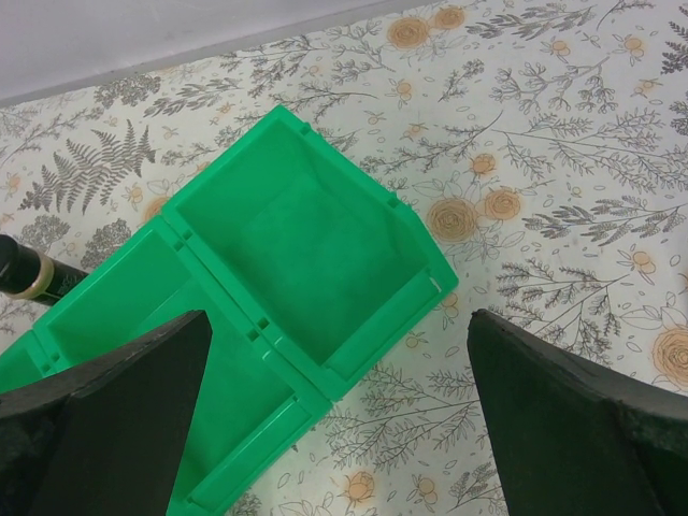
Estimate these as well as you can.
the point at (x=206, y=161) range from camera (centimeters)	44.3
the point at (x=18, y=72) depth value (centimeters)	52.7
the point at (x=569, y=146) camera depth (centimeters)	37.4
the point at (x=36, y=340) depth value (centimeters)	32.0
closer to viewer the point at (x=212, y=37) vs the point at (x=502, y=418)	point at (x=502, y=418)
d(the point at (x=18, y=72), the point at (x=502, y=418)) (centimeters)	63.5
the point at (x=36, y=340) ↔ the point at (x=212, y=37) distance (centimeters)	35.9
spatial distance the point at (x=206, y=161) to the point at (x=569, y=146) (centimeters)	31.9
